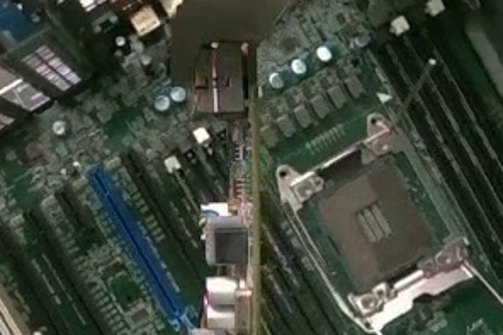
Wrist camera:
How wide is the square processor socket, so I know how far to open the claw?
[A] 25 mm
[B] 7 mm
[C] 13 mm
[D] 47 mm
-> D
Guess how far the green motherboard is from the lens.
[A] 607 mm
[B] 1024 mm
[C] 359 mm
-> C
